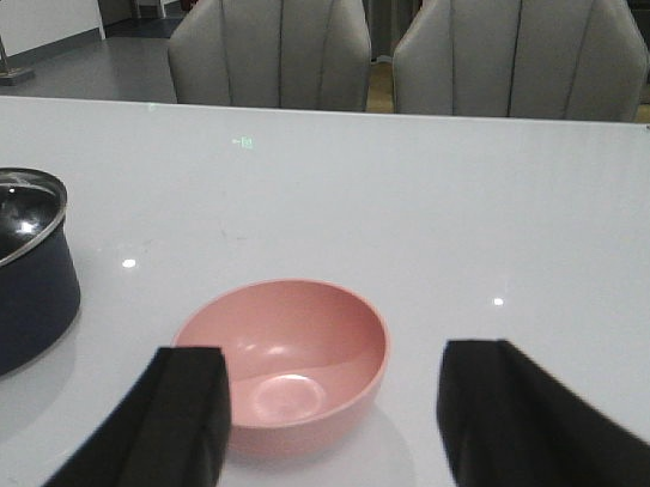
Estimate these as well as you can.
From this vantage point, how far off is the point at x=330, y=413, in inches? 12.6 in.
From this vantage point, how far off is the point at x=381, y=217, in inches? 24.1 in.
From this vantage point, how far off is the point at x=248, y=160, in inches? 29.9 in.
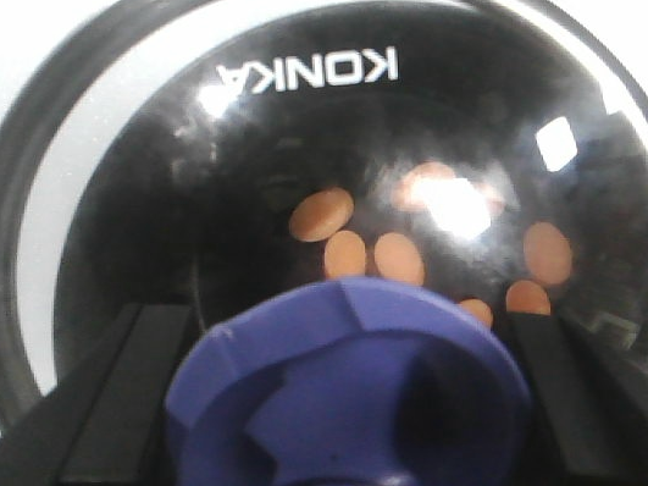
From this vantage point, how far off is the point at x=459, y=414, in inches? 3.0 in.
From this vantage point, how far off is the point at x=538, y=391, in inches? 3.0 in.
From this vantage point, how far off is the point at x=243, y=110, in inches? 6.0 in.
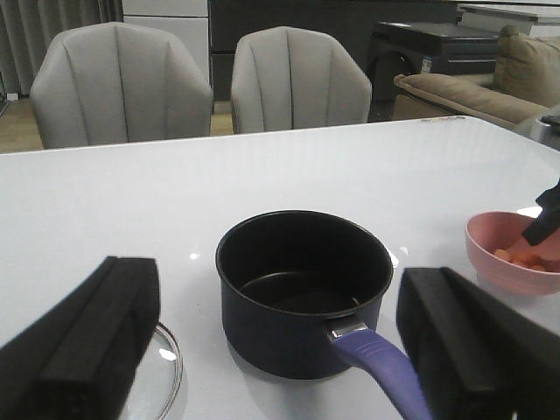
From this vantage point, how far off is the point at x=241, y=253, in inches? 18.5 in.
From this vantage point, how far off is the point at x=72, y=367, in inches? 2.8 in.
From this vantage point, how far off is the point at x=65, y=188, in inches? 26.9 in.
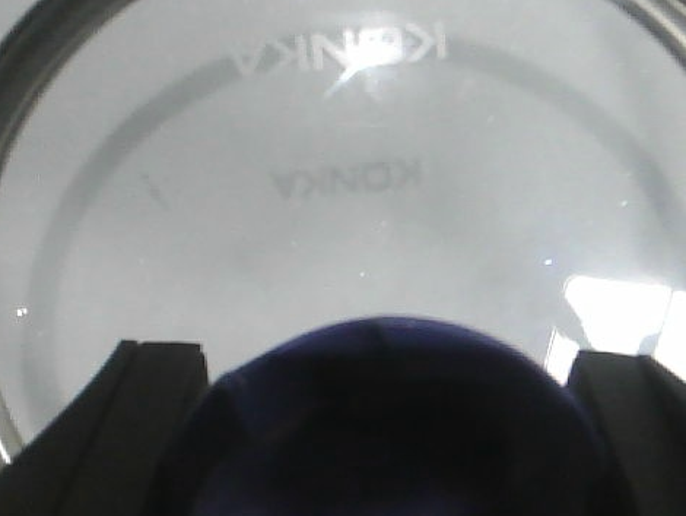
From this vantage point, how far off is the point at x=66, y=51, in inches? 5.6 in.
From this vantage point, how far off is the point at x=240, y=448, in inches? 3.5 in.
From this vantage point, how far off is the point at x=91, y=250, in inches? 6.8 in.
